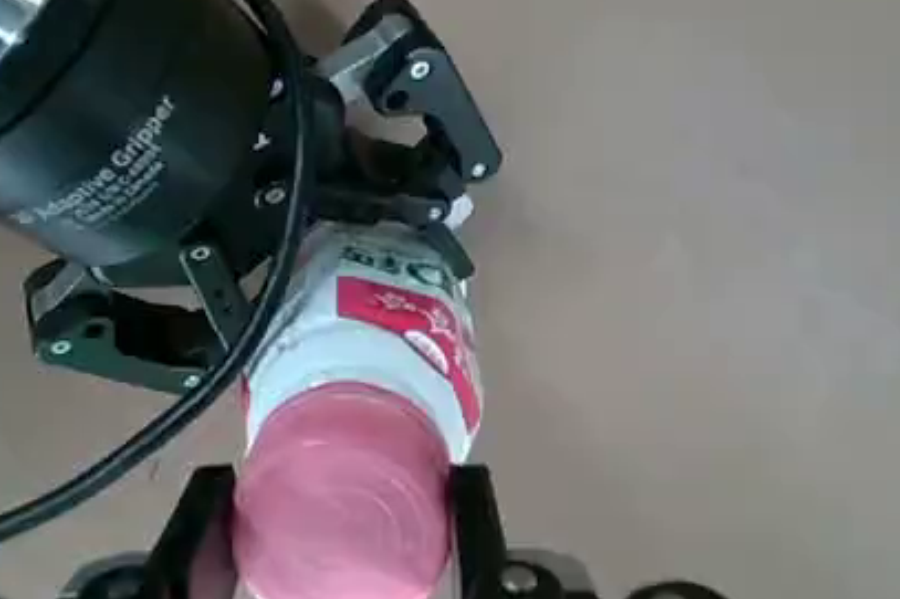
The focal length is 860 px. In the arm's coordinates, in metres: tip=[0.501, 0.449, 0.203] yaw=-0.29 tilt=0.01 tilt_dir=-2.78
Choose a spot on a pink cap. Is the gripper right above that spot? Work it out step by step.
Pink cap: at (339, 522)
Spot straight below the gripper: (347, 500)
Offset right in the image ≈ -0.001 m
Offset up in the image ≈ 0.003 m
Image right, in the arm's axes = (cos(yaw), sin(yaw)) = (cos(-0.29), sin(-0.29)) = (0.958, -0.286)
Image up, in the arm's axes = (-sin(yaw), cos(yaw)) = (0.286, 0.958)
Move = offset right * image right + offset up * image up = -0.001 * (0.958, -0.286) + 0.003 * (0.286, 0.958) = (0.000, 0.003) m
New position = tip + move = (0.501, 0.449) + (0.000, 0.003) = (0.501, 0.452) m
Length of the move = sqrt(0.000^2 + 0.003^2) = 0.003 m
Lined up (within 0.02 m)? 0.003 < 0.02, so yes
